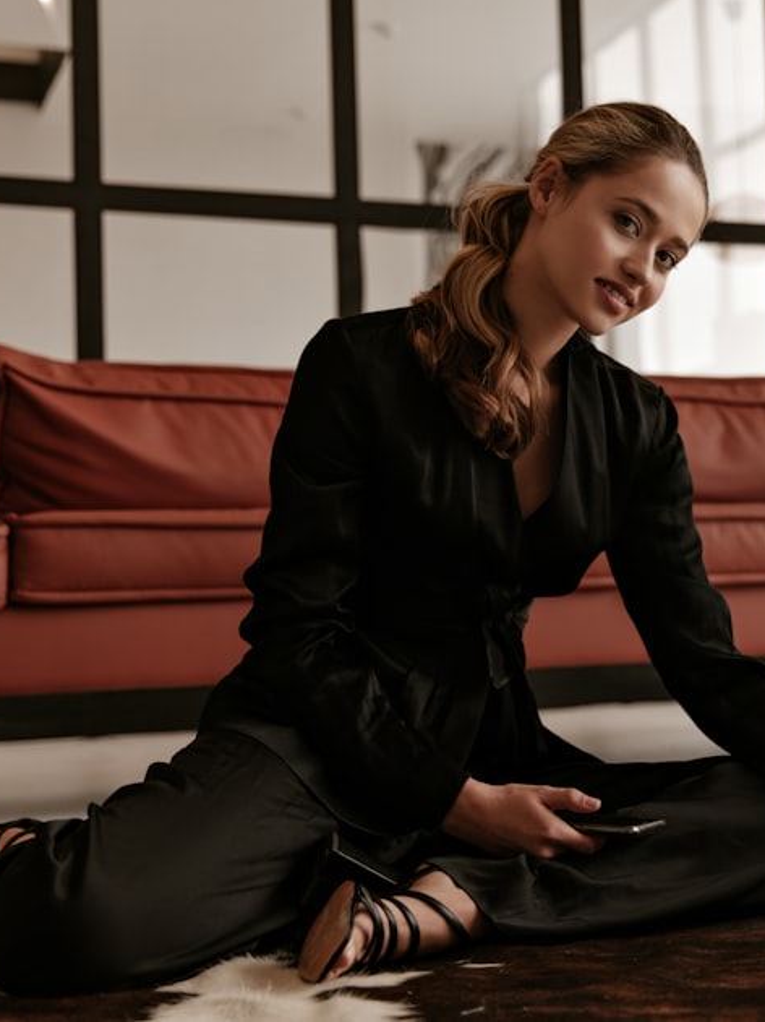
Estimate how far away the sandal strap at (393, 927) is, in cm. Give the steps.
Endpoints: (393, 895), (407, 961)
True size ≈ 5.9 cm
Size in pixels = sqrt((407 - 393)^2 + (961 - 895)^2) = 67 px
Focal length ≈ 1500 px
Depth = focal length * true size / size in pixels = 1500 * 5.9 / 67 = 132.1 cm
